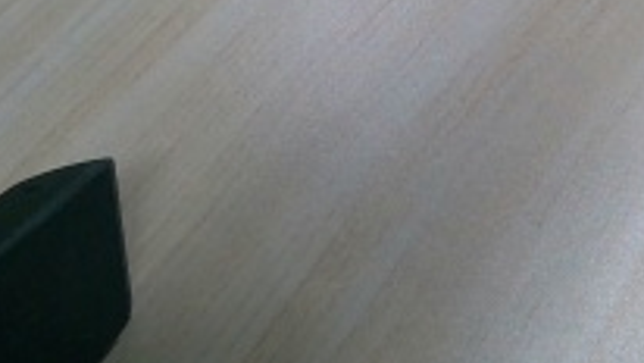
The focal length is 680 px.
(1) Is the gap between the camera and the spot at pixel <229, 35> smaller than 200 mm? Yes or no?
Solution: Yes.
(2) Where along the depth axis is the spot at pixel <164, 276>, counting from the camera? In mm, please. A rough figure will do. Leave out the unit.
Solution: 105
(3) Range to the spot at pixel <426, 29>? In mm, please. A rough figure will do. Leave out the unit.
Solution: 118
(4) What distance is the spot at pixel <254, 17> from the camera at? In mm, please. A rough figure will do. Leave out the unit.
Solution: 122
